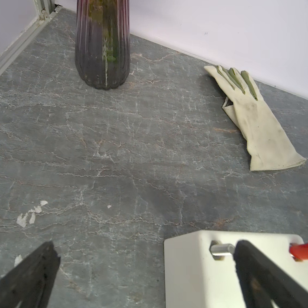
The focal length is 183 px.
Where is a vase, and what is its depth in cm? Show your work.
Position in the image: (102, 45)
Opposite edges: (75, 39), (129, 39)
Size in pixels = 129 - 75 = 54 px
True size: about 8.8 cm
Distance = focal length * true size / size in pixels = 183 * 8.8 / 54 = 29.8 cm
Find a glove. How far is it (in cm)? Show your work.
Position in the image: (259, 127)
Opposite edges: (212, 65), (281, 169)
Size in pixels = sqrt((281 - 212)^2 + (169 - 65)^2) = 125 px
True size: about 25.0 cm
Distance = focal length * true size / size in pixels = 183 * 25.0 / 125 = 36.6 cm
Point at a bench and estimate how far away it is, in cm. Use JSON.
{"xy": [105, 163], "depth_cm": 28.7}
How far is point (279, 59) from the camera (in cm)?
45.0
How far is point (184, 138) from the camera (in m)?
0.34
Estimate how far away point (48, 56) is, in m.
0.36
